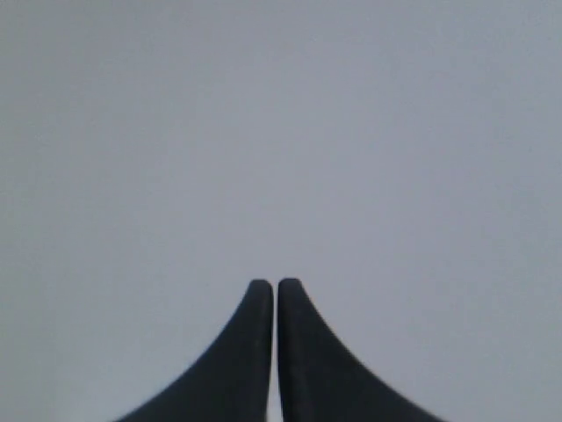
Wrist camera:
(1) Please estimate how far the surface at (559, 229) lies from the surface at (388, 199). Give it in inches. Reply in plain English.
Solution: Going straight from the surface at (559, 229) to the surface at (388, 199) covers 6.1 inches.
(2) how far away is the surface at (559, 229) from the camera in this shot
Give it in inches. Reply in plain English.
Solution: The surface at (559, 229) has a depth from the camera of 15.8 inches.
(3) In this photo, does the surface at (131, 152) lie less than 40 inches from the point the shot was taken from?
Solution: Yep
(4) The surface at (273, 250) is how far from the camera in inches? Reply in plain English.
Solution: The surface at (273, 250) lies at roughly 17.4 inches from the camera.
